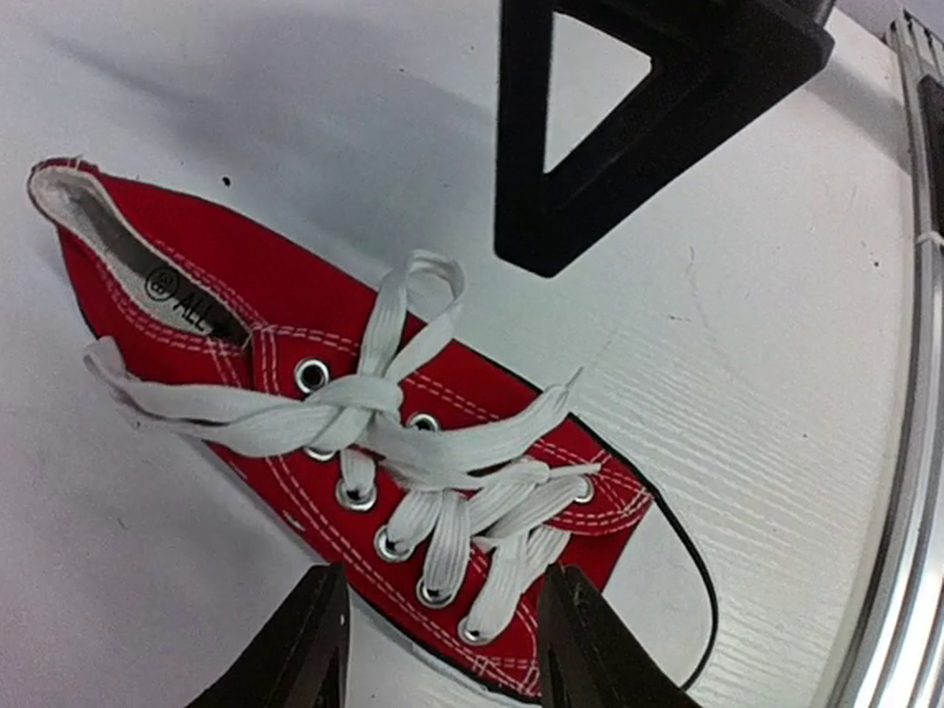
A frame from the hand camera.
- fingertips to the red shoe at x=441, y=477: 1.7 inches
